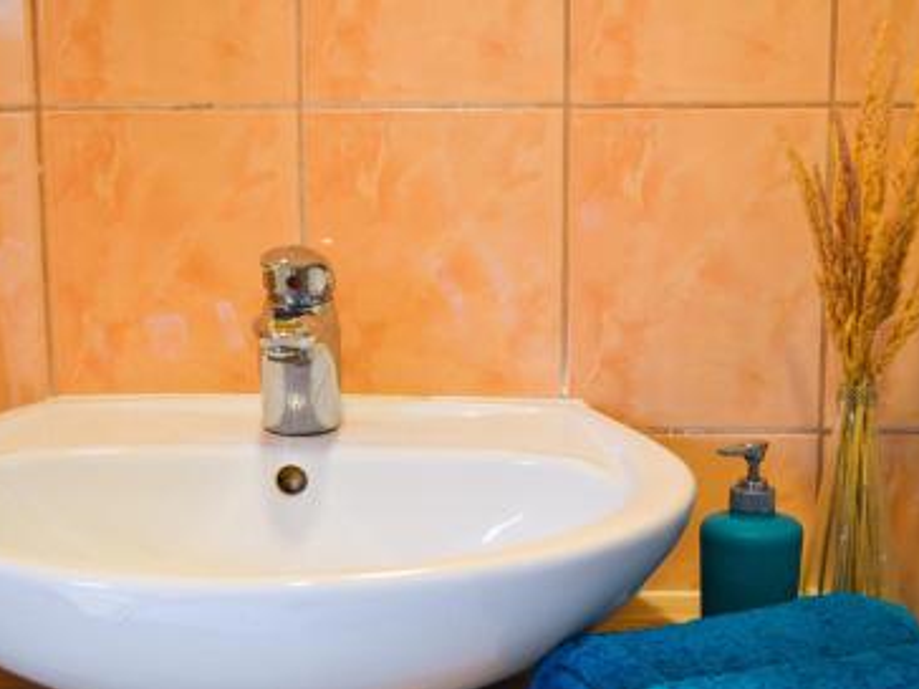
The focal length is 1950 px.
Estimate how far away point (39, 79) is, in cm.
161.3
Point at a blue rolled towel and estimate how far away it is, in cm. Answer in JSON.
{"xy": [680, 654], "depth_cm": 122.7}
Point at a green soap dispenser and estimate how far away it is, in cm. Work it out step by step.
Position in the image: (751, 543)
Edges: (743, 609), (758, 442)
Size in the image = √((758 − 743)² + (609 − 442)²) = 168 px
True size ≈ 12.0 cm
Distance from the camera = focal length × true size ÷ size in the image = 1950 × 12.0 ÷ 168 = 139.3 cm
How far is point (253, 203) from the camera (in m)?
1.620
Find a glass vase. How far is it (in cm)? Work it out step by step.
Position in the image: (852, 506)
Edges: (849, 591), (857, 384)
Size in the image = √((857 − 849)² + (591 − 384)²) = 207 px
True size ≈ 15.8 cm
Distance from the camera = focal length × true size ÷ size in the image = 1950 × 15.8 ÷ 207 = 148.8 cm
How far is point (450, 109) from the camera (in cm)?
160.7
